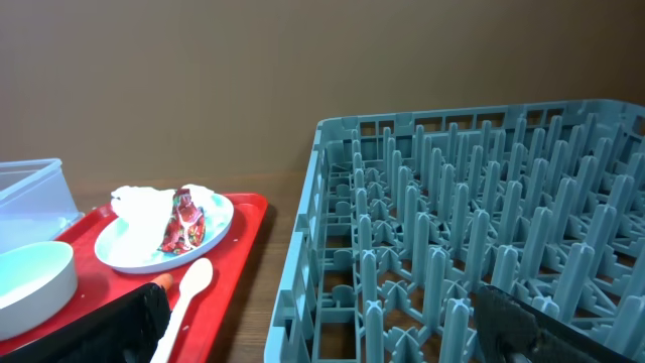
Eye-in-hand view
Comparing the spoon at column 183, row 293 and point column 363, row 144, the smaller distance from the camera belongs to the spoon at column 183, row 293.
From where the picture was taken, point column 309, row 167 is about 39.2 centimetres away.
The depth of point column 255, row 335 is 30.7 centimetres.
Looking through the camera, point column 257, row 147 is about 63.0 centimetres away.
The camera sees point column 215, row 89 at a depth of 58.5 centimetres.
Comparing how far point column 507, row 102 and point column 217, row 228 are from the camera, the farther is point column 507, row 102.
